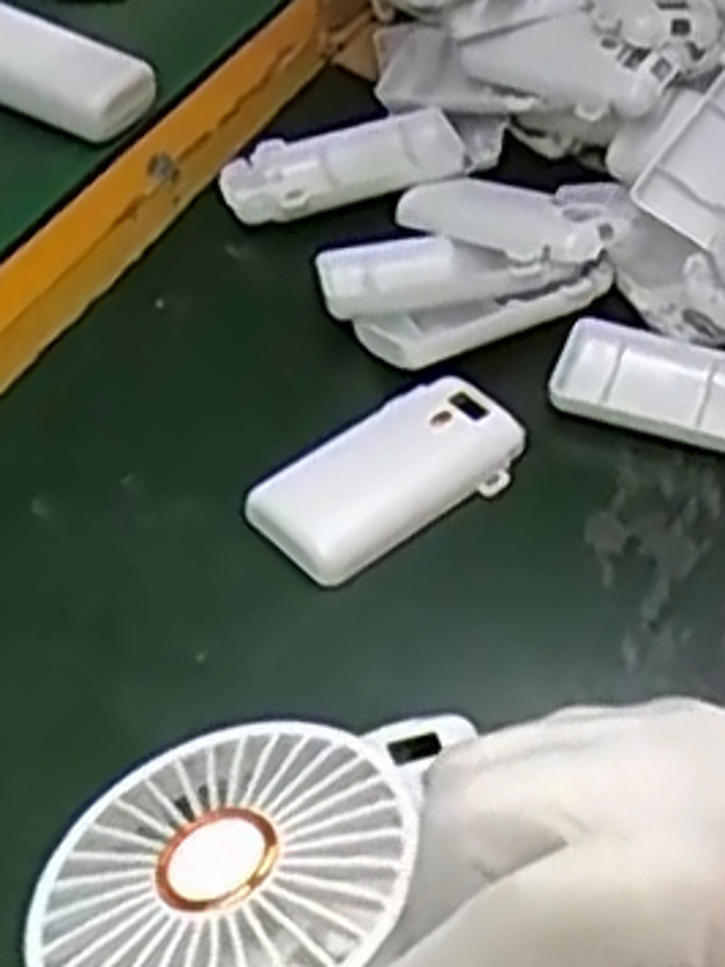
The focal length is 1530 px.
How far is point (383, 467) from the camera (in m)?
0.504
